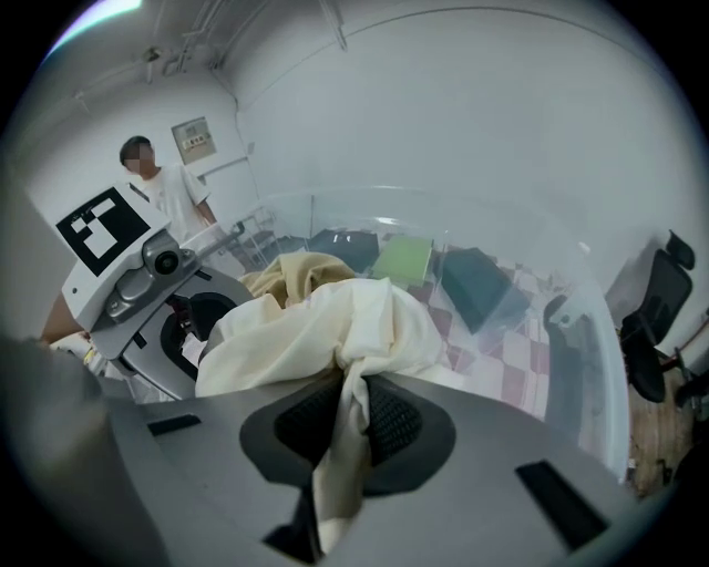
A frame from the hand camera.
the depth at point column 268, row 278?
A) 49.0 centimetres
B) 29.8 centimetres
Answer: B
Please report the distance between the lens and point column 252, row 179.
A) 698.4 centimetres
B) 192.6 centimetres
C) 366.8 centimetres
Answer: B
Distance, point column 369, row 244 to point column 447, row 316?
A) 34.6 centimetres
B) 20.9 centimetres
Answer: A
Can you estimate how far point column 489, row 263 is from point column 400, row 153?
A) 115.3 centimetres
B) 210.8 centimetres
Answer: A
What is the distance between the camera and point column 447, row 316?
A) 38.1 centimetres
B) 24.5 centimetres
Answer: A
Find out if point column 271, row 150 is farther than 400 centimetres from the camera
A) No
B) Yes
Answer: A
What's the camera's distance to point column 369, row 244?
A) 91.2 centimetres
B) 57.7 centimetres
C) 36.5 centimetres
Answer: B
Of point column 489, row 263 and point column 400, row 153, which one is farther from the camera?
A) point column 400, row 153
B) point column 489, row 263
Answer: A
